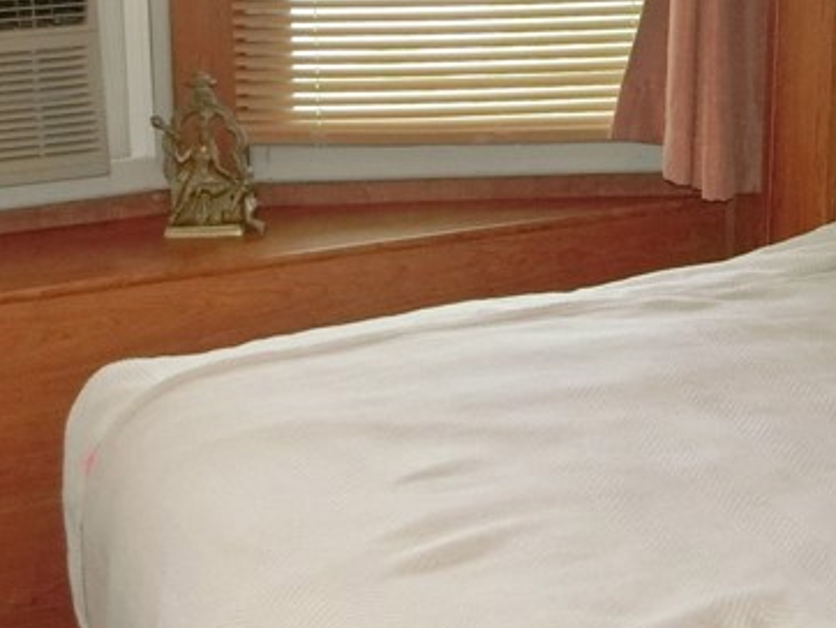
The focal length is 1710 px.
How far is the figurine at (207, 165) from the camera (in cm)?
253.1
